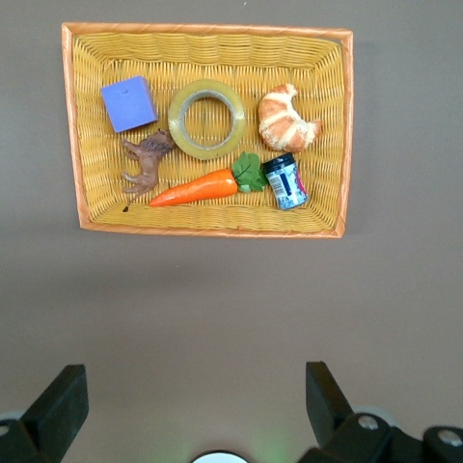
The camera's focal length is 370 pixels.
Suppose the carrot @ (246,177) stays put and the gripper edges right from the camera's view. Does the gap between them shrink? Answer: yes
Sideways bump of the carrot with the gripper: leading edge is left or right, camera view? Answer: right
